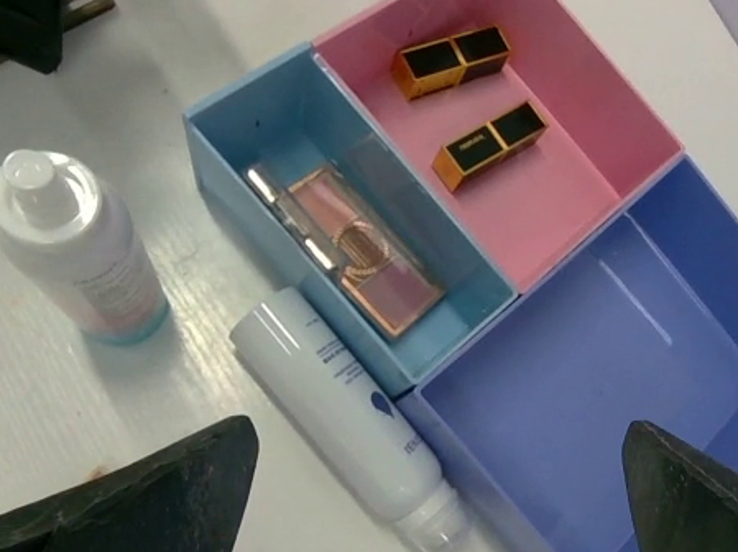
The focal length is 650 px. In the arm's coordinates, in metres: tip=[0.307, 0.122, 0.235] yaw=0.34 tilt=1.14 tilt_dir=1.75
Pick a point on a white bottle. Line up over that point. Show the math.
White bottle: at (69, 234)
Spot straight below the gripper: (326, 477)
Error right in the picture ≈ -0.104 m
Error up in the picture ≈ 0.072 m
Picture right, in the arm's axes = (cos(yaw), sin(yaw)) = (cos(0.34), sin(0.34)) = (0.943, 0.333)
Picture up, in the arm's axes = (-sin(yaw), cos(yaw)) = (-0.333, 0.943)
Move = error right · picture right + error up · picture up = -0.104 · (0.943, 0.333) + 0.072 · (-0.333, 0.943) = (-0.122, 0.033) m
New position = tip + move = (0.307, 0.122) + (-0.122, 0.033) = (0.185, 0.155) m
Length of the move = √((-0.122)² + 0.033²) = 0.126 m
Already lined up (within 0.02 m)? 0.126 ≥ 0.02, so no
